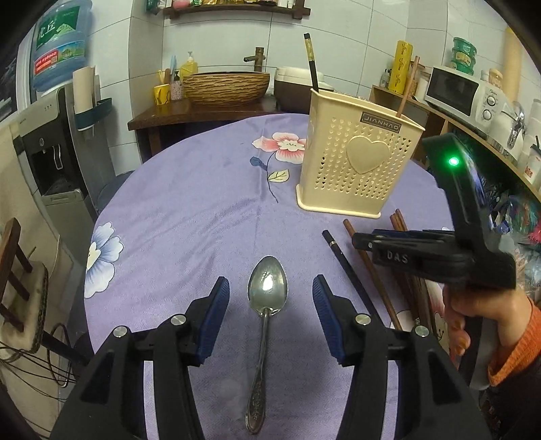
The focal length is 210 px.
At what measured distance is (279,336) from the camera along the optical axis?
0.526 feet

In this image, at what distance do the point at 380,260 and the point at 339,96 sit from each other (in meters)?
0.21

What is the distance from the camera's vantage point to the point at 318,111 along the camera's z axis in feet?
0.62

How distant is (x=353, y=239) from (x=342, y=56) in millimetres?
1243

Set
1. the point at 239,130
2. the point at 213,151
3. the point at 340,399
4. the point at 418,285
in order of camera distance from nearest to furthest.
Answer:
1. the point at 340,399
2. the point at 418,285
3. the point at 213,151
4. the point at 239,130

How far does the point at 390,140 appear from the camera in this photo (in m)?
0.20

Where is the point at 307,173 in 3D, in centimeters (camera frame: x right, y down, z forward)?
(4.5, -6.6, 24.7)

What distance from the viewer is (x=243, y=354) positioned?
0.15m

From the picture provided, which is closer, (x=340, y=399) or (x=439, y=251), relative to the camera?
(x=439, y=251)

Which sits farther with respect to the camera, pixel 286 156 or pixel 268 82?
pixel 268 82

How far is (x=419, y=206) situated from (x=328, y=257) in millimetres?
257

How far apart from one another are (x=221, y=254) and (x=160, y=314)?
0.09 meters

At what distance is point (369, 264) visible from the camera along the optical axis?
0.722 ft

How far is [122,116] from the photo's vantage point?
2.017ft

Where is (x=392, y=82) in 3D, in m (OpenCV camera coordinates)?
(0.700, -0.830, 0.819)

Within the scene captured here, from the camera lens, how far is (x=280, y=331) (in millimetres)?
163

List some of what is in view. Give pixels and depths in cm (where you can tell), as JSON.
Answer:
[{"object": "wooden stool", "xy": [17, 288]}, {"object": "microwave", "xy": [463, 91]}, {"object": "purple floral tablecloth", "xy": [186, 220], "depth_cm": 24.3}, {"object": "orange sleeve", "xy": [521, 345]}, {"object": "water dispenser", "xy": [51, 152]}, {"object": "black chopstick", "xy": [311, 61], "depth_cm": 18.7}]

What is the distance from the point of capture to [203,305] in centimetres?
8.8
